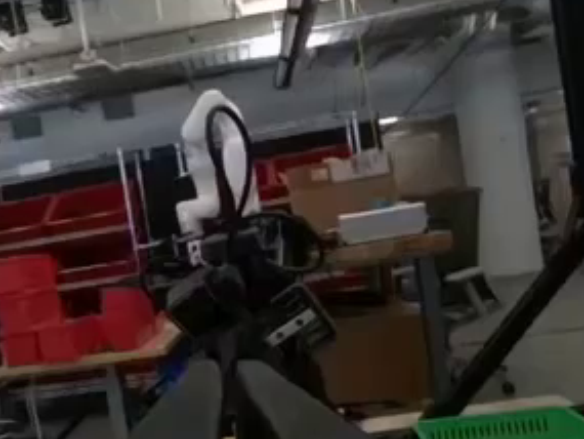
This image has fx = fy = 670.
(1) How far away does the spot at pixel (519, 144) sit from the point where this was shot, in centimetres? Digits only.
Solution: 528.2
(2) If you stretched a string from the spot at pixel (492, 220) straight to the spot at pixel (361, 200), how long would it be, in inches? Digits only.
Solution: 106.1
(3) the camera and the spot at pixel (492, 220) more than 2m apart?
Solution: Yep
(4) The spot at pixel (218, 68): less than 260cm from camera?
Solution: Nope
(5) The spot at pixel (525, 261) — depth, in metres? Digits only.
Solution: 5.133
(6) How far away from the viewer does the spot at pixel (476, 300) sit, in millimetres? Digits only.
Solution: 3783
